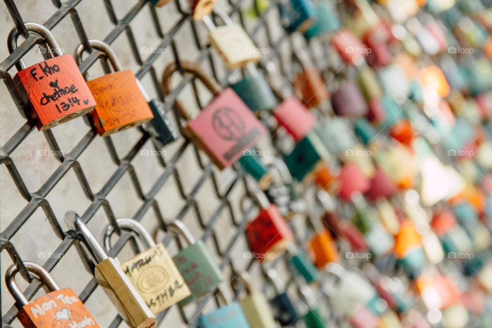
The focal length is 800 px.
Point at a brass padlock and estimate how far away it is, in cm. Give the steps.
Pixel: (151, 269)
Opposite edges: (117, 219), (173, 303)
Apparent span = sqrt((173 - 117)^2 + (303 - 219)^2) = 101 px
Real span: about 6.3 cm
Distance from the camera = focal length * real span / apparent span = 800 * 6.3 / 101 = 49.9 cm
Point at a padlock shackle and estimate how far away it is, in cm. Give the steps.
Pixel: (195, 73)
Opposite edges: (162, 80), (220, 85)
Apparent span = sqrt((220 - 162)^2 + (85 - 80)^2) = 58 px
Real span: about 4.3 cm
Distance from the camera = focal length * real span / apparent span = 800 * 4.3 / 58 = 59.3 cm
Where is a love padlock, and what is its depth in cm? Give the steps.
Pixel: (218, 120)
Opposite edges: (172, 63), (243, 154)
Apparent span = sqrt((243 - 172)^2 + (154 - 63)^2) = 115 px
Real span: about 8.0 cm
Distance from the camera = focal length * real span / apparent span = 800 * 8.0 / 115 = 55.7 cm
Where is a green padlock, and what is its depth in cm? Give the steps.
Pixel: (196, 265)
Opposite edges: (178, 220), (206, 292)
Apparent span = sqrt((206 - 178)^2 + (292 - 220)^2) = 77 px
Real span: about 5.2 cm
Distance from the camera = focal length * real span / apparent span = 800 * 5.2 / 77 = 54.0 cm
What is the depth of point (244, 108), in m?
0.575
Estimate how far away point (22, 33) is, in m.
0.465
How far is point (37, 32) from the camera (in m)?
0.467
